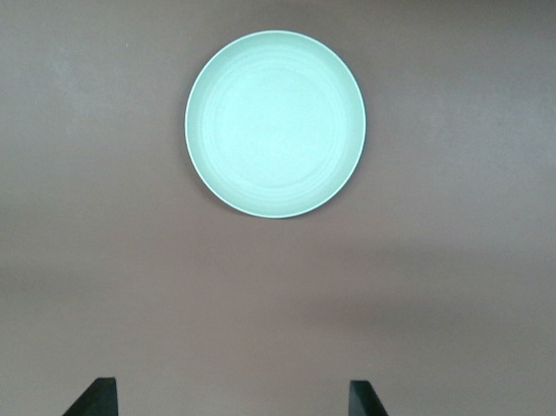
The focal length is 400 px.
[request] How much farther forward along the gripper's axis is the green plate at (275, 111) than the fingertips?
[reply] Approximately 36.5cm.
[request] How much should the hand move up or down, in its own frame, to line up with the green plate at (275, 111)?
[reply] You'd move 19.1cm up.
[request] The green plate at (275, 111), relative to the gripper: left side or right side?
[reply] Right for the green plate at (275, 111).
